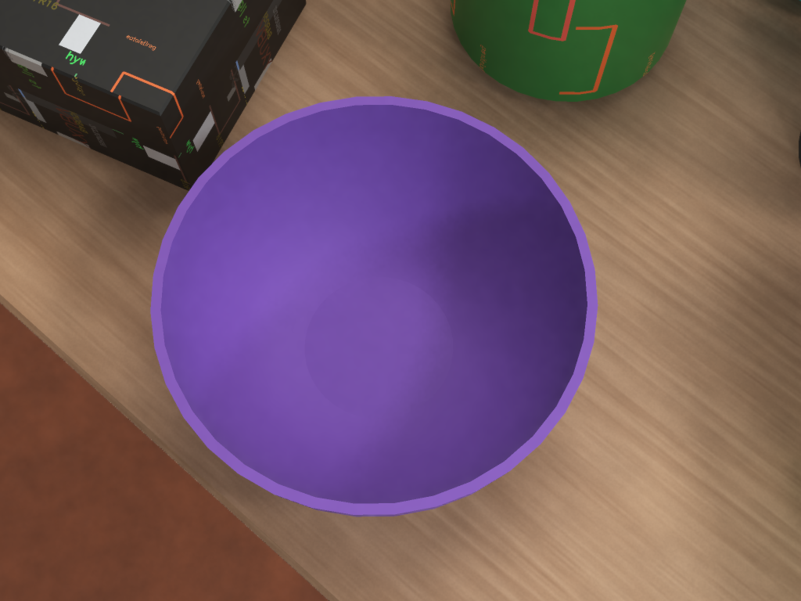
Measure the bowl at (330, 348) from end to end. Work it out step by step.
Physical size ~ 12.9 cm
Endpoints: (221, 458), (527, 152)
Size in the image = sqrt((527 - 221)**2 + (458 - 152)**2) = 433 px
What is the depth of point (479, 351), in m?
0.348
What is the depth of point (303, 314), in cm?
35.5
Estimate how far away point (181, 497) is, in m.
1.246
